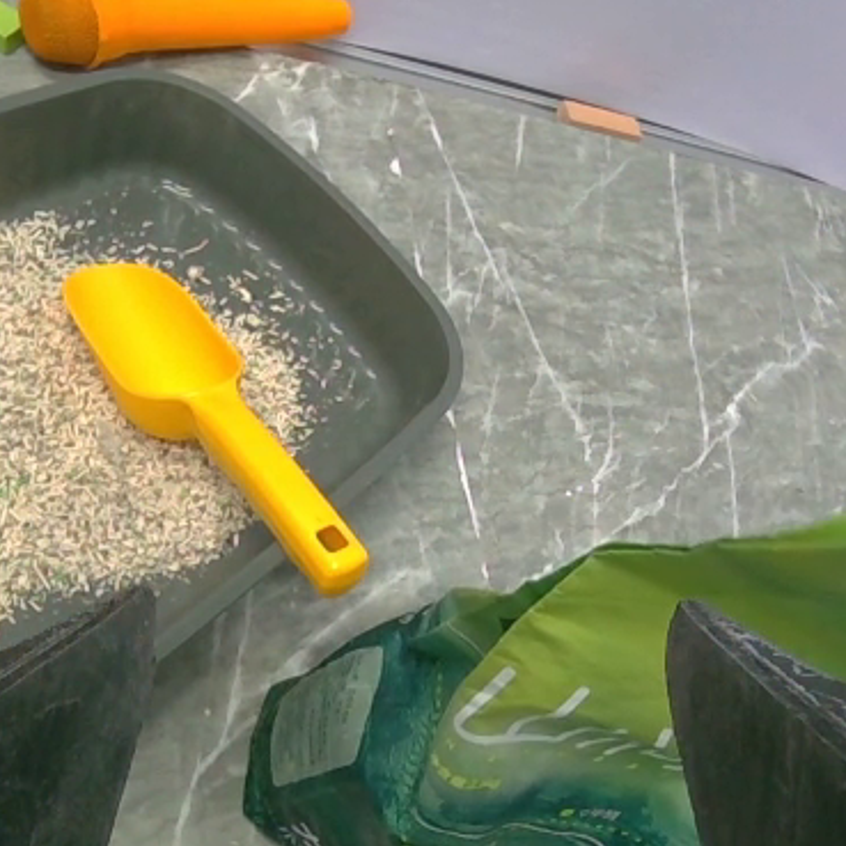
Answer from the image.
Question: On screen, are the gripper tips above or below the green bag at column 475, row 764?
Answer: The gripper tips appear above the green bag at column 475, row 764 in the photo.

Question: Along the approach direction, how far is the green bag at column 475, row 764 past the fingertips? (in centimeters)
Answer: The green bag at column 475, row 764 is 2.9 cm ahead.

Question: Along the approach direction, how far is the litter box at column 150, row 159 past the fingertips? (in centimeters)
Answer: The litter box at column 150, row 159 is 39.3 cm ahead.

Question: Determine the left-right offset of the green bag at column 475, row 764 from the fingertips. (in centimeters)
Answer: 1.5 cm to the right.

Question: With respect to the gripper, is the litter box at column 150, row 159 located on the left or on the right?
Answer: Left.

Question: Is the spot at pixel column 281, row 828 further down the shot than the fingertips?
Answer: Yes.

